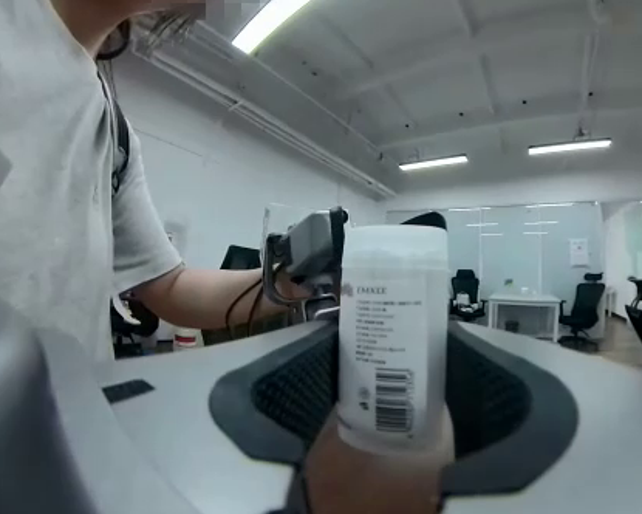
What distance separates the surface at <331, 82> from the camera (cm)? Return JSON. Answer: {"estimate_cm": 296.6}
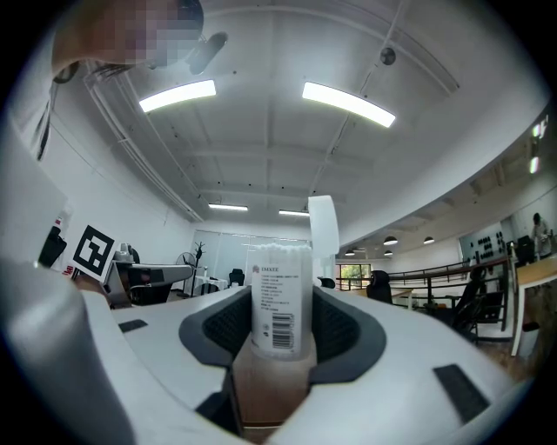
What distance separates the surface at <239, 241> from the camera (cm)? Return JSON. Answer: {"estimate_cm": 443.6}
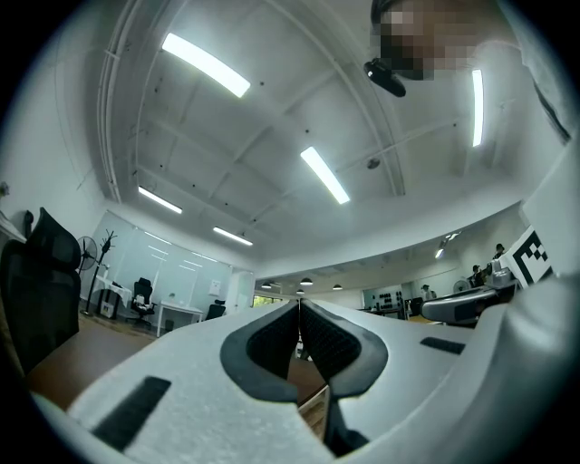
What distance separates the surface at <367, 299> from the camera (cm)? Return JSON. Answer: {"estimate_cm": 481.1}
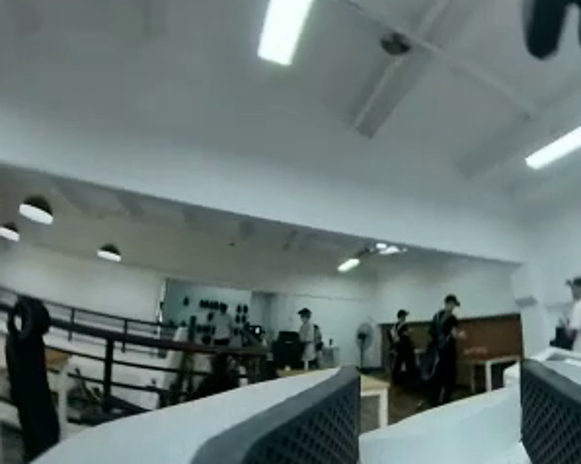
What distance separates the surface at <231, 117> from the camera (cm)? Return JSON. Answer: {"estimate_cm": 299.6}
